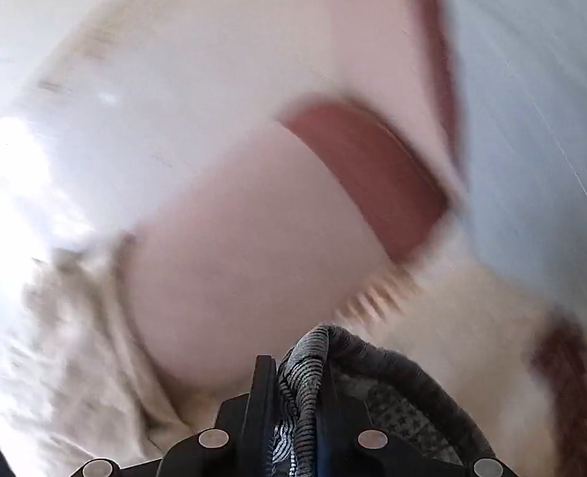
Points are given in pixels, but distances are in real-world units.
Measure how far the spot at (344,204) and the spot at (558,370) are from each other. 11.8 in
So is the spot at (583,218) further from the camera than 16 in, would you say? no
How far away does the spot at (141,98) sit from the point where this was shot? 24.5 in
